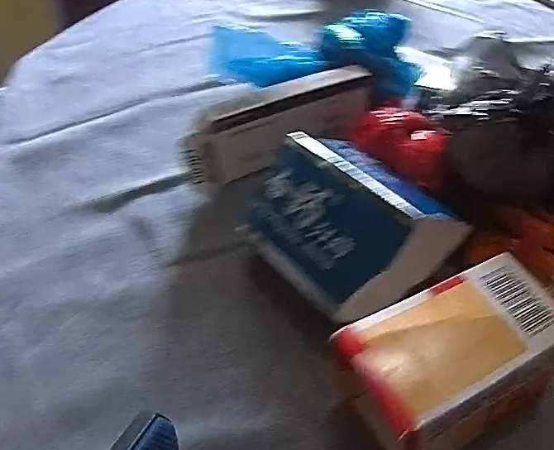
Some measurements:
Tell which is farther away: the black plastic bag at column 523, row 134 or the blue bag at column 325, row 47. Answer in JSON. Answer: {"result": "blue bag"}
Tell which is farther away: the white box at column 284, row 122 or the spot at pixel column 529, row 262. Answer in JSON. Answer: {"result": "white box at column 284, row 122"}
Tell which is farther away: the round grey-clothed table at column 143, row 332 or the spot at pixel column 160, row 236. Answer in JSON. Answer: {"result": "spot at pixel column 160, row 236"}
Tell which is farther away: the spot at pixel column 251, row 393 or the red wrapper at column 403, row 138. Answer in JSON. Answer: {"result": "red wrapper at column 403, row 138"}
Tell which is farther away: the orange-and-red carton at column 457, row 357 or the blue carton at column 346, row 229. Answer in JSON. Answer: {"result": "blue carton"}
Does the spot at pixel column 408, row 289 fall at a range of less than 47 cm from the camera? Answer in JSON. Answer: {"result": true}
